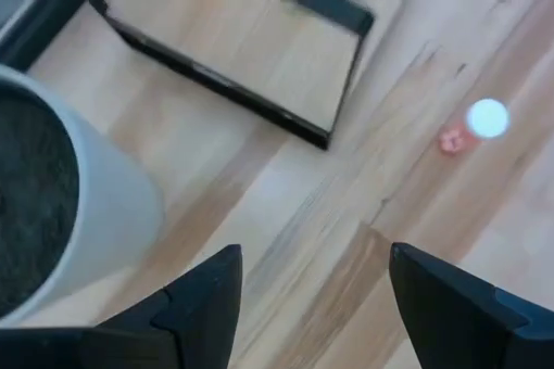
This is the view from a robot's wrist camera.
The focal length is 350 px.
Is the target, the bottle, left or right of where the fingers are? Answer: right
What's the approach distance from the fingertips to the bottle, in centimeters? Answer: 14.0
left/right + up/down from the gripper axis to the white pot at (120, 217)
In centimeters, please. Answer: 10.3 left, then 2.2 down
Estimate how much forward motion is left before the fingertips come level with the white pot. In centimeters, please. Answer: 8.5
